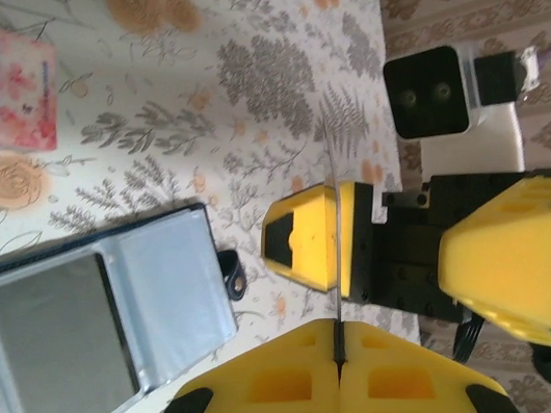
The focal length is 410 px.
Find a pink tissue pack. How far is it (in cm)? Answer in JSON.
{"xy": [26, 98], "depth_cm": 18.2}
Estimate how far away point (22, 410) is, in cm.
18.3
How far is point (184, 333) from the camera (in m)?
0.258
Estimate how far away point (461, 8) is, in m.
0.683
